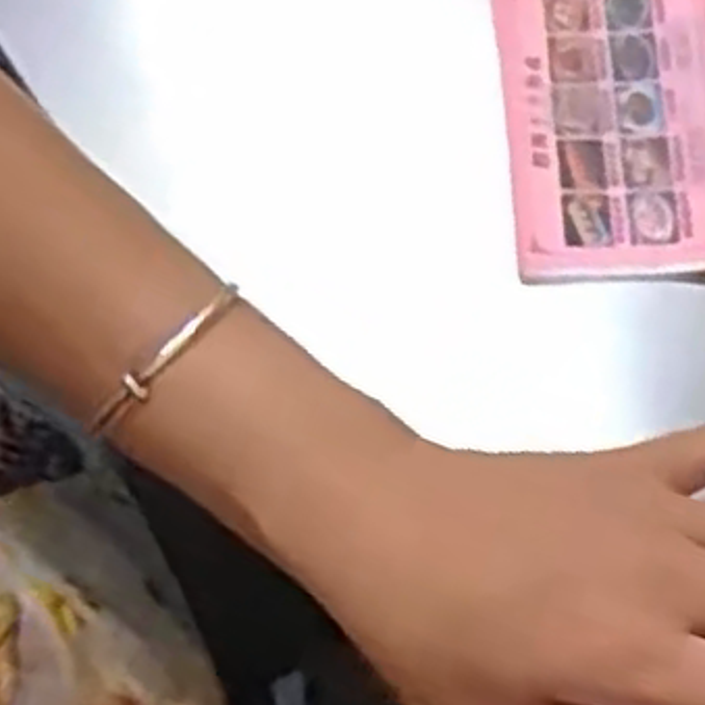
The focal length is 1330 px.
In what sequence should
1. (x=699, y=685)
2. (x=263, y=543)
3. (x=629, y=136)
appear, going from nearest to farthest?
(x=699, y=685), (x=263, y=543), (x=629, y=136)

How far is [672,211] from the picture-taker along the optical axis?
43.0 cm

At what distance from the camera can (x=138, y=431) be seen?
365 millimetres

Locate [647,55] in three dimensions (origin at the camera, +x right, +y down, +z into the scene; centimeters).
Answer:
(10.3, -10.4, 45.4)

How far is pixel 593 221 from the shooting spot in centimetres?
43.3

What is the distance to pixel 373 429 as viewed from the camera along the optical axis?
1.217 feet

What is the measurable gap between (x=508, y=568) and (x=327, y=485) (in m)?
0.052

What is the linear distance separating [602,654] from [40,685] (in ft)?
0.453

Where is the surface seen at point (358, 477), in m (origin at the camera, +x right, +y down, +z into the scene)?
(0.002, 0.033, 0.358)

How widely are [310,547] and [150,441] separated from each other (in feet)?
0.171

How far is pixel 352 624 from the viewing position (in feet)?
1.161

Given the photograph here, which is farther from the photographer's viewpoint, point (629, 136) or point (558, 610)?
point (629, 136)

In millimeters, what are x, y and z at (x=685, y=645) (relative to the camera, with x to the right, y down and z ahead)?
(82, 72, 328)

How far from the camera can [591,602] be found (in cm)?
33.5

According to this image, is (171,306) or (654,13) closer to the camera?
(171,306)

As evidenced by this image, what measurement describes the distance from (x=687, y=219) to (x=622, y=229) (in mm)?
21

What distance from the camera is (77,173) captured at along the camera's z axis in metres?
0.383

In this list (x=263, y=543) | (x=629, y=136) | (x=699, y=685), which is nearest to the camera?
(x=699, y=685)

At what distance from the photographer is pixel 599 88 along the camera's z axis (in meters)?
0.448

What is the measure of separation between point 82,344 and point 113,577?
0.104 metres

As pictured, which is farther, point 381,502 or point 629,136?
point 629,136

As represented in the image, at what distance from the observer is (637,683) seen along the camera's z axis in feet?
1.071

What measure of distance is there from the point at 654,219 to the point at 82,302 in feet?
0.614
